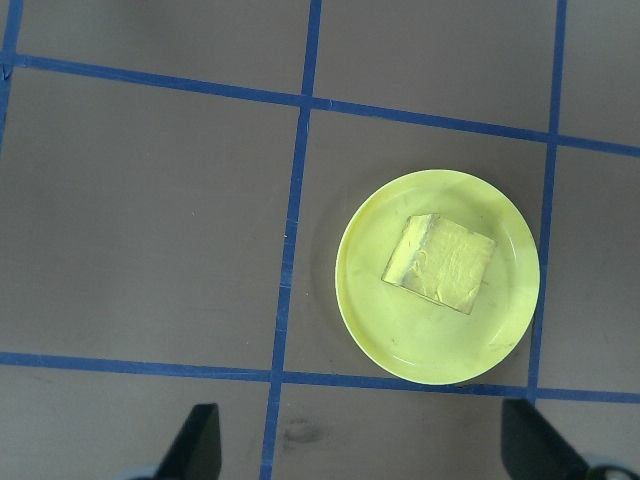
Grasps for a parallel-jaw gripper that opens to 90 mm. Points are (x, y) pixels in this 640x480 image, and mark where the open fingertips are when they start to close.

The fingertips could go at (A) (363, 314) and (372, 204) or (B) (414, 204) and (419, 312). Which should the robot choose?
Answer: B

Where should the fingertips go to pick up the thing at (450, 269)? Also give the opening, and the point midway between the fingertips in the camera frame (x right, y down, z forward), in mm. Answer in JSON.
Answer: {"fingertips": [[423, 210], [443, 317]], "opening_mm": 90, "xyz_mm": [90, 20, 381]}

